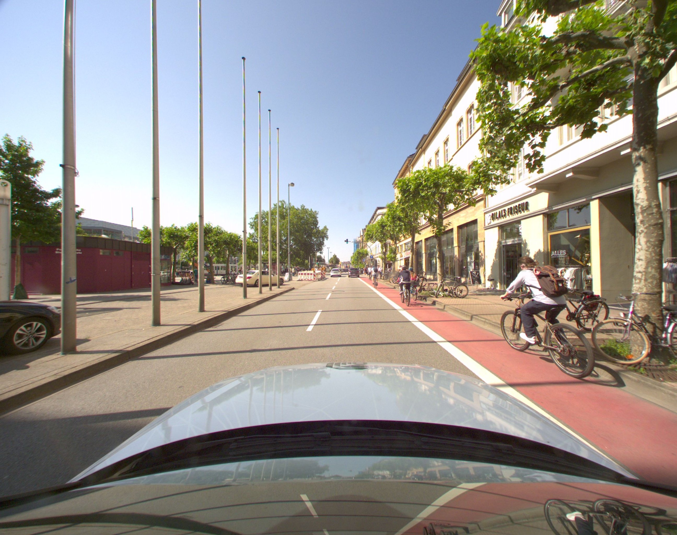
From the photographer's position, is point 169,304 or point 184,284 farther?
point 184,284

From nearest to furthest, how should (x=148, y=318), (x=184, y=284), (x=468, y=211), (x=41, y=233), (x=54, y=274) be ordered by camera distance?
(x=148, y=318)
(x=41, y=233)
(x=54, y=274)
(x=468, y=211)
(x=184, y=284)

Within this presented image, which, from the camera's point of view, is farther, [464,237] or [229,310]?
[464,237]

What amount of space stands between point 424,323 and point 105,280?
19194 mm

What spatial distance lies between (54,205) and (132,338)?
1341 cm

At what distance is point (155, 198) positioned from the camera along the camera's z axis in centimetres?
644

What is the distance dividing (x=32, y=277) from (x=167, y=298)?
26.9ft

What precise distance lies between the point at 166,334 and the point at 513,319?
7054 millimetres

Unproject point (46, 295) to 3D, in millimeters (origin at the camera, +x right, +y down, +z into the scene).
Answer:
(-15811, 1544, 13474)

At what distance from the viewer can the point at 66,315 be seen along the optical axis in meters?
4.37

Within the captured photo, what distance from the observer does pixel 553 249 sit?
1169cm

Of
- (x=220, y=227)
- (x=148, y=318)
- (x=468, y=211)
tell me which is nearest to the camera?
(x=148, y=318)

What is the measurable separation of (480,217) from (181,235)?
2612cm

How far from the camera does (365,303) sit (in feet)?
34.9

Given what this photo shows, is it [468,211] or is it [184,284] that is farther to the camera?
[184,284]

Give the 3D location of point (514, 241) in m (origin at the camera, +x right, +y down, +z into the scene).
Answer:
(9.46, -1.35, 13.96)

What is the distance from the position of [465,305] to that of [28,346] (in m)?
11.1

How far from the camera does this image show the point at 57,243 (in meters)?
14.0

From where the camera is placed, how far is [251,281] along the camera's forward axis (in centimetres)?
2151

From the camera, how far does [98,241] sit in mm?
15352

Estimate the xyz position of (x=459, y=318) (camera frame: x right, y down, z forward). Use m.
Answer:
(3.47, 1.55, 7.57)

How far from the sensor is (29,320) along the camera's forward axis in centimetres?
459

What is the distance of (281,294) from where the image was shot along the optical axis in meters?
15.3
